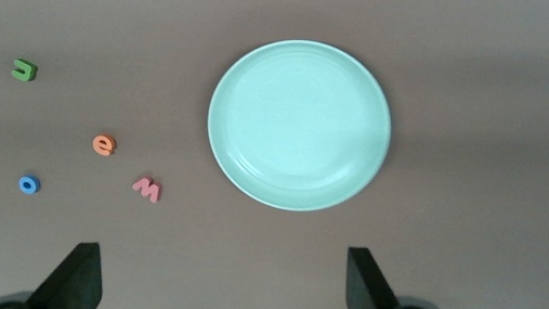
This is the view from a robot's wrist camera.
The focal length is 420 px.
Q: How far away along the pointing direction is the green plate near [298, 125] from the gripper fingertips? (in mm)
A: Approximately 318 mm.
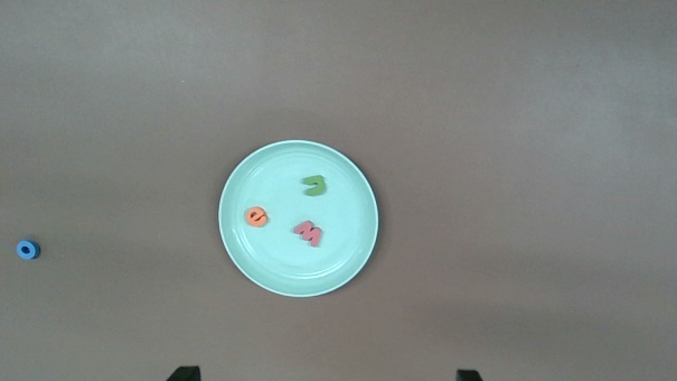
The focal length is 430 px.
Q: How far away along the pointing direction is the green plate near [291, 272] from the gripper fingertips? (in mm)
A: Approximately 405 mm.
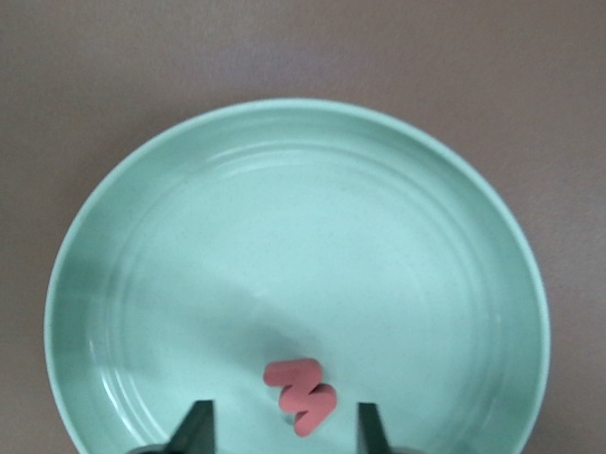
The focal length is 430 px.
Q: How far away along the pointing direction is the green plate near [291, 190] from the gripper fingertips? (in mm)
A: Approximately 21 mm.
